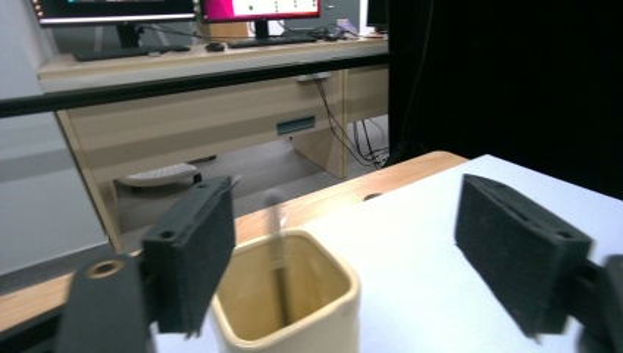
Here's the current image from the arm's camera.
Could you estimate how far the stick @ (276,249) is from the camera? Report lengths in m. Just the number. 0.23
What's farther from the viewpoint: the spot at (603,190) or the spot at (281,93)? spot at (281,93)
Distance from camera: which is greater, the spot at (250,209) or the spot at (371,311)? spot at (250,209)
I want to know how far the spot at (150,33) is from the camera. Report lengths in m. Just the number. 1.72
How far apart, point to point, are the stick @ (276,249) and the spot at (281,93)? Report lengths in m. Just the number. 1.32
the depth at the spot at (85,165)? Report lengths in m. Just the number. 1.18
